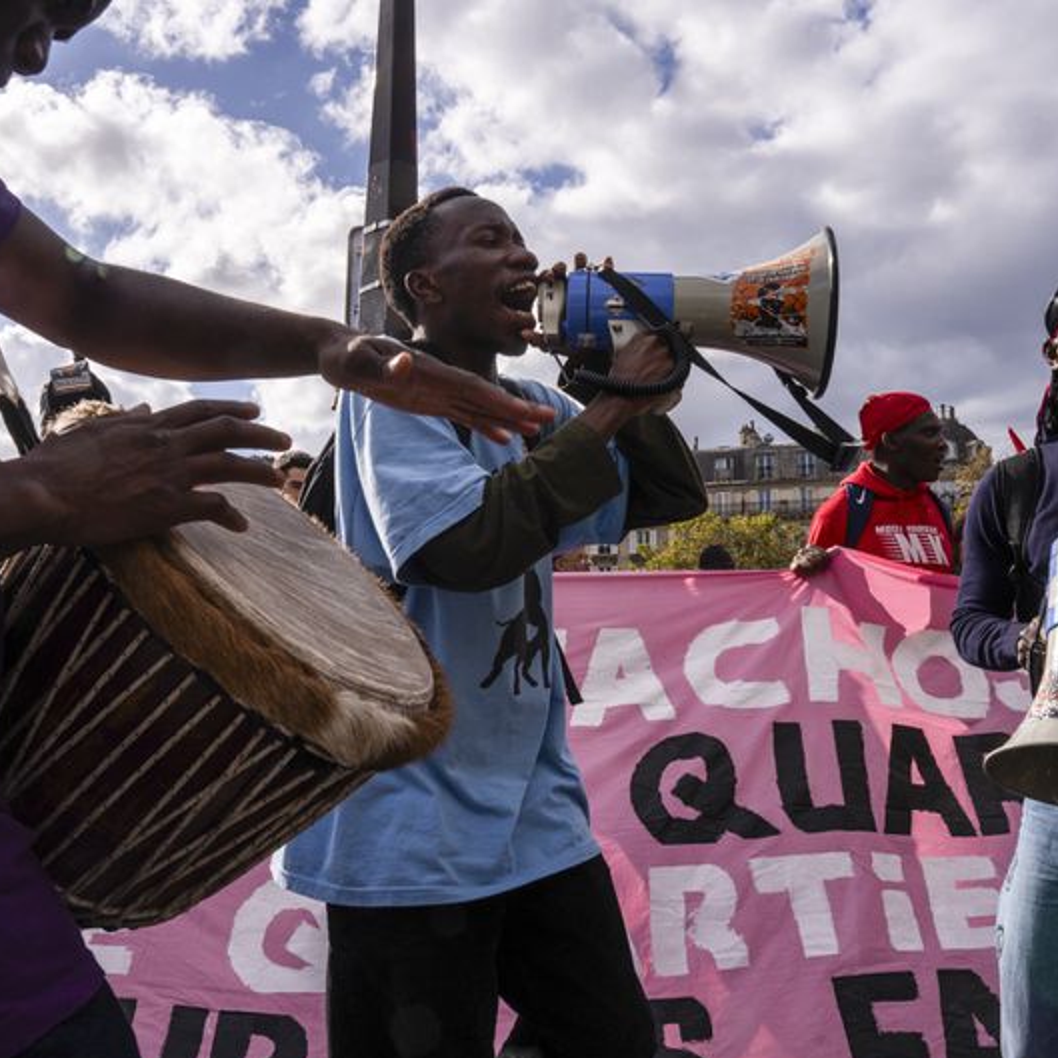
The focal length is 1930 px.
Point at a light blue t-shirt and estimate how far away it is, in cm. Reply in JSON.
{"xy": [491, 679], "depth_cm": 227.7}
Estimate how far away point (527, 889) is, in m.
2.253
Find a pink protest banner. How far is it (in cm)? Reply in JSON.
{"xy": [713, 833], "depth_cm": 347.7}
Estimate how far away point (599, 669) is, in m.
3.825
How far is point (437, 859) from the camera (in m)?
2.160
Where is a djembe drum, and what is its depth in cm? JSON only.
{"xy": [199, 701], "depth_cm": 152.9}
